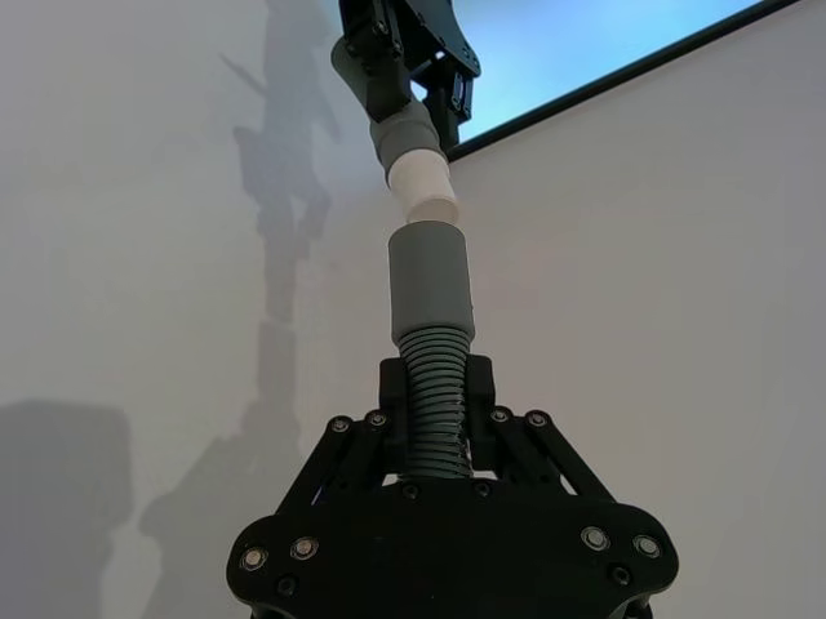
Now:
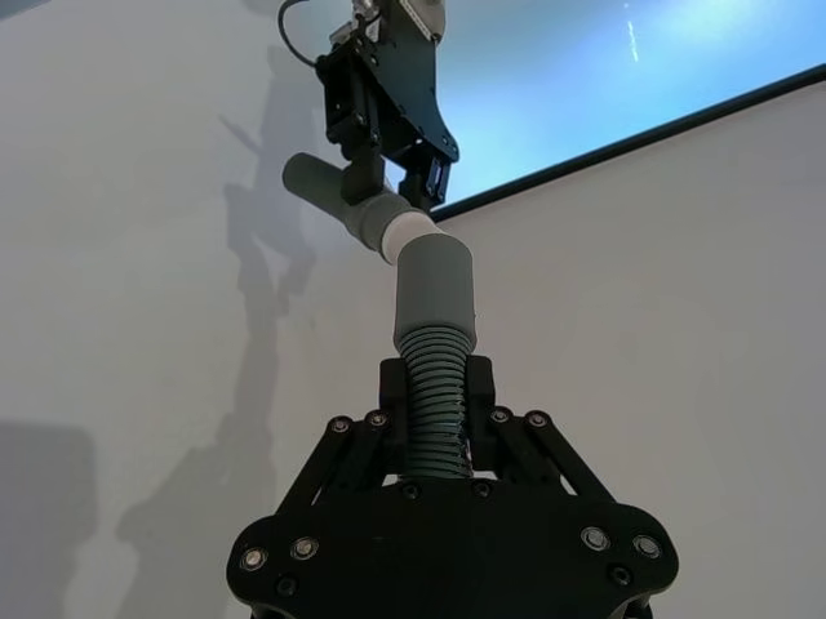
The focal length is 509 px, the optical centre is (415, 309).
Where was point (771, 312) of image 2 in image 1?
[802, 230]
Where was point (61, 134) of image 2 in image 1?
[61, 77]
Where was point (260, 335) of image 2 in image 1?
[285, 281]
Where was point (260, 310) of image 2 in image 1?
[282, 255]
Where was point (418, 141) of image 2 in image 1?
[439, 54]
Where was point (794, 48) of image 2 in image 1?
out of view
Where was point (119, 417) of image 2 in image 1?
[157, 366]
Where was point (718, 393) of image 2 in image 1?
[749, 316]
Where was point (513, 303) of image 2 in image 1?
[531, 240]
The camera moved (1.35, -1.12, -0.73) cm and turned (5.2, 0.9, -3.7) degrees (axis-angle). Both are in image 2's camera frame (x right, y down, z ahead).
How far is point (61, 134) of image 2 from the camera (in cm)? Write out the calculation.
In image 1: (61, 77)
Lens distortion: small
Corrected for the turn = (61, 77) rotated by (-5.2, -0.9, 3.7) degrees = (77, 107)
Shift in y = 107 - 134 = -27 px
Pixels from centre = 107 - 309 = -202 px
Depth = (focal length * move down - pixels from centre * move ahead) / shift = (509 * (-1.12) - (-202) * (-0.73)) / (-27) = (-570.08 - 147.46) / (-27) = -717.54 / (-27) = 26.6 cm
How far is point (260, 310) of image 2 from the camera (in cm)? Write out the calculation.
In image 1: (282, 255)
Lens distortion: small
Corrected for the turn = (282, 255) rotated by (-5.2, -0.9, 3.7) degrees = (277, 293)
Shift in x = 277 - 260 = 17 px
Pixels from centre = 277 - 415 = -138 px
Depth = (focal length * move right - pixels from centre * move ahead) / shift = (509 * 1.35 - (-138) * (-0.73)) / 17 = (687.15 - 100.74) / 17 = 586.41 / 17 = 34.5 cm
